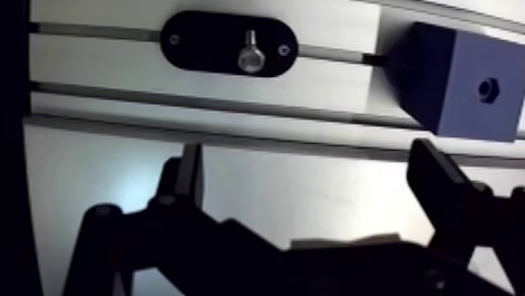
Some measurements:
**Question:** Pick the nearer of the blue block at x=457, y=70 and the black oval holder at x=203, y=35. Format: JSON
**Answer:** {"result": "blue block"}

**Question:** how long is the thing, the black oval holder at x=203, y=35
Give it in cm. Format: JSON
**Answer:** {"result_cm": 10.3}

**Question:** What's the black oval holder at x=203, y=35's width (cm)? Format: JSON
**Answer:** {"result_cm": 4.3}

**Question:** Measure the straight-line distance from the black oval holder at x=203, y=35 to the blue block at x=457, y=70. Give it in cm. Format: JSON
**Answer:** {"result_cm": 18.4}

